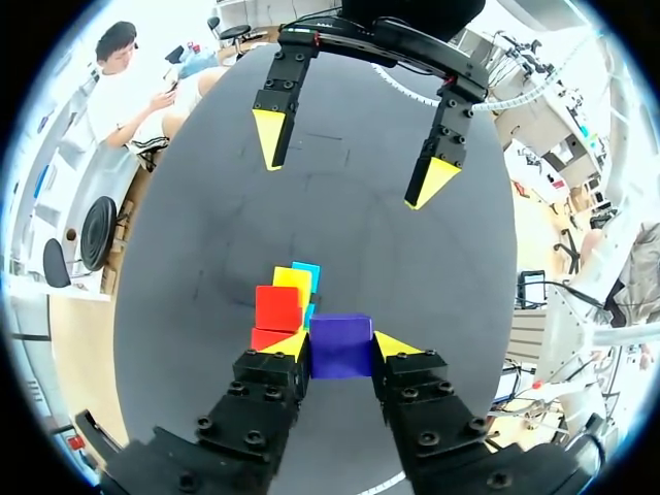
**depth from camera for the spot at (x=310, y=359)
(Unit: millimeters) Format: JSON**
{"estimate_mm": 97}

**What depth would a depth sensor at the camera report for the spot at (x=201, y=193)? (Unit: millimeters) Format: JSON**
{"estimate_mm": 271}

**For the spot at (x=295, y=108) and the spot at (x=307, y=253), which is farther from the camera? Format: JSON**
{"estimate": "spot at (x=307, y=253)"}

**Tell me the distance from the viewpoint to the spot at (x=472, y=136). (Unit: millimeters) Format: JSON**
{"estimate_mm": 354}

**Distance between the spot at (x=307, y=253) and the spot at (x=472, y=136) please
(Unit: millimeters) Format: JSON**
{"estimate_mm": 419}

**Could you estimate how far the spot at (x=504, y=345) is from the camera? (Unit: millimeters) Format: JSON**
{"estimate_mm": 268}

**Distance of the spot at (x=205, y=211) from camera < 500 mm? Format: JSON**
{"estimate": true}

